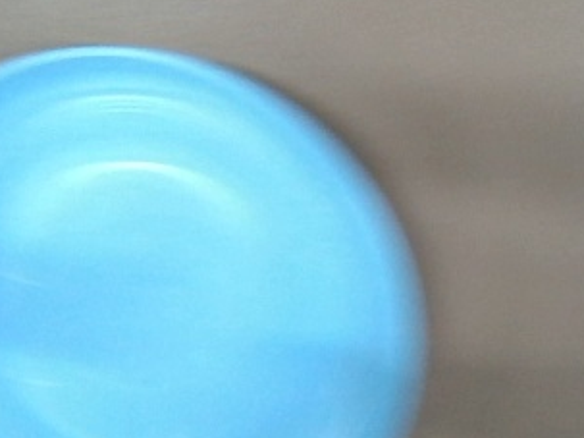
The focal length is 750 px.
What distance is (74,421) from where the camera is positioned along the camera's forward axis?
288 mm

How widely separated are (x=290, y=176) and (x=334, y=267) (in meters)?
0.035

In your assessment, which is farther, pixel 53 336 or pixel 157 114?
pixel 53 336

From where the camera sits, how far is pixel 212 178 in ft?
0.857

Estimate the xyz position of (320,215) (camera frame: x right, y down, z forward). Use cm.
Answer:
(1.0, -0.1, 25.4)

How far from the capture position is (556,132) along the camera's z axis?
0.830 ft

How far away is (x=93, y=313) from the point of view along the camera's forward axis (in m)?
0.277

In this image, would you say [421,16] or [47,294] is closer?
[421,16]

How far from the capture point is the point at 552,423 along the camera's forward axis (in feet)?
0.903

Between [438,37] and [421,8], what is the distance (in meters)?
0.011

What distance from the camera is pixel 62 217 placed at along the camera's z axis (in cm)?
27.0

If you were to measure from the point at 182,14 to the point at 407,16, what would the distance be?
75 millimetres

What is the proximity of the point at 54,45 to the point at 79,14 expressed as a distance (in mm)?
14

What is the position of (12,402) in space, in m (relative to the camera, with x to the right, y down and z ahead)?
(-0.110, 0.072, 0.287)

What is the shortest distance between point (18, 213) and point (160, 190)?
0.054 m

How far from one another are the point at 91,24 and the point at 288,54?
68mm

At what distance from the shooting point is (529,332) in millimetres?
268

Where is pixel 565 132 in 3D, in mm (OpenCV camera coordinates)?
(91, -29, 253)

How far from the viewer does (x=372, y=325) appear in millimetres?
254

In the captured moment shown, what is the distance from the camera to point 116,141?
26.1 centimetres
